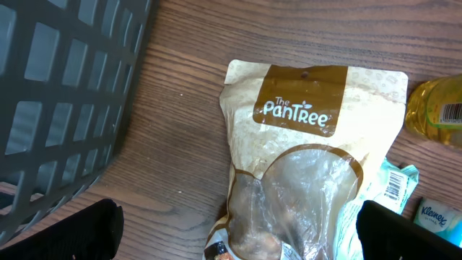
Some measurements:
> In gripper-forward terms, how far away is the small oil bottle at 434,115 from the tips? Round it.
Around 11 cm forward.
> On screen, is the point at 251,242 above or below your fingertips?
The point at 251,242 appears below the fingertips in the photo.
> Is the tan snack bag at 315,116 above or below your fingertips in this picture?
The tan snack bag at 315,116 appears above the fingertips in the picture.
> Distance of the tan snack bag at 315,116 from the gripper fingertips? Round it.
I estimate 13 cm.
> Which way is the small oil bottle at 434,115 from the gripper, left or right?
The answer is right.
